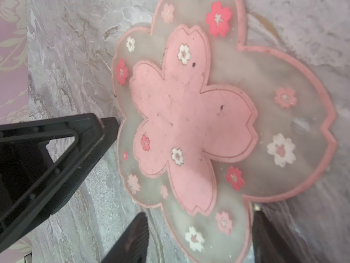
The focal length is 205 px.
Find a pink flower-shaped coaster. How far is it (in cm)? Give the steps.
Position in the image: (189, 118)
Edge pixels: (128, 31), (288, 197)
Size in the image = sqrt((288 - 128)^2 + (197 - 31)^2) = 231 px
Actual size: about 14.2 cm
Distance from the camera = focal length * actual size / size in the image = 205 * 14.2 / 231 = 12.6 cm
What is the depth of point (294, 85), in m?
0.08
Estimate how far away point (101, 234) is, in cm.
20.5
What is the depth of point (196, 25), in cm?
11.2
